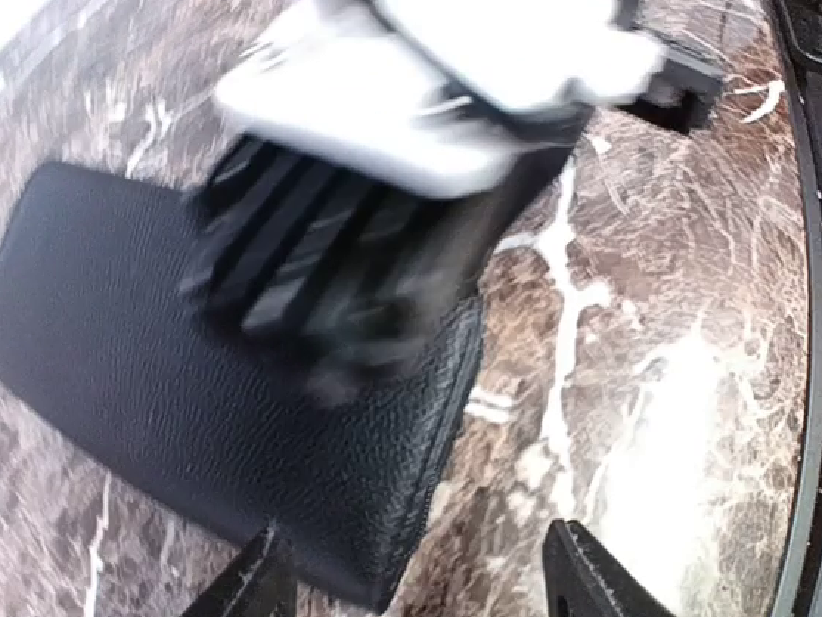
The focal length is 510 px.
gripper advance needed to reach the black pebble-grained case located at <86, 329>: 7.0 cm.
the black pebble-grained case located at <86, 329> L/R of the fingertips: Left.
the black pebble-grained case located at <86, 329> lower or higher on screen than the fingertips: Higher.
